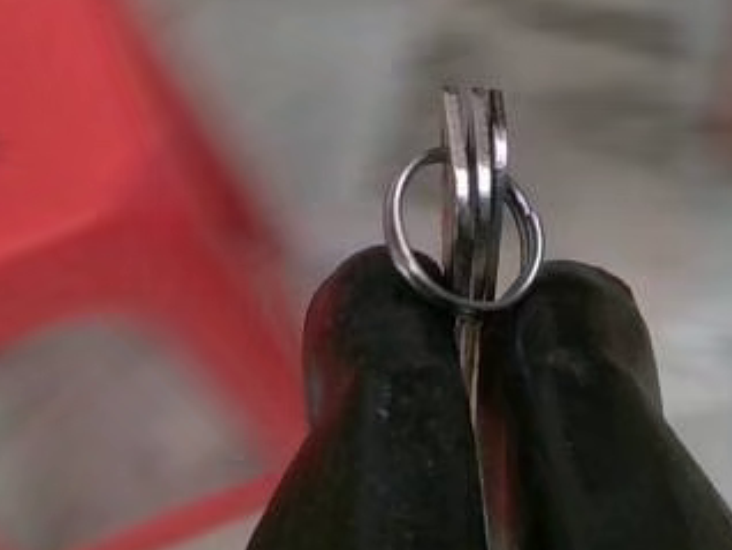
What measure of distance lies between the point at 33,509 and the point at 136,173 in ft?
1.655

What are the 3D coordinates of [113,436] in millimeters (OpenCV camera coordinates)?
(-231, 149, 871)

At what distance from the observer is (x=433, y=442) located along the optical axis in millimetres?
67

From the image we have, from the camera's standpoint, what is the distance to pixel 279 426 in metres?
0.656

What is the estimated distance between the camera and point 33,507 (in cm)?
85.2

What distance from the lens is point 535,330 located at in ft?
0.268

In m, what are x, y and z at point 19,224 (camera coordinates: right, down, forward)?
(-0.165, -0.024, 0.455)

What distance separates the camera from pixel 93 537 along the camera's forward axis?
830mm

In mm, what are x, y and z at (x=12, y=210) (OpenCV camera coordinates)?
(-171, -31, 460)

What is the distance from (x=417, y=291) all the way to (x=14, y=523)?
85.3cm

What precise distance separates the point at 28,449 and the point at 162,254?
480 millimetres

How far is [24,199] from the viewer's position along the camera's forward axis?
18.21 inches

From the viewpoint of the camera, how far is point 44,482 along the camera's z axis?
0.862m

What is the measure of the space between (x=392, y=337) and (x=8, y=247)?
40.9cm

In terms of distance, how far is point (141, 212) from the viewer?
46.3cm

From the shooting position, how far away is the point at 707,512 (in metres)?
0.066

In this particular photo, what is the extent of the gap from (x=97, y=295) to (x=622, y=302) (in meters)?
0.427

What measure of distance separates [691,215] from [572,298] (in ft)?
2.833
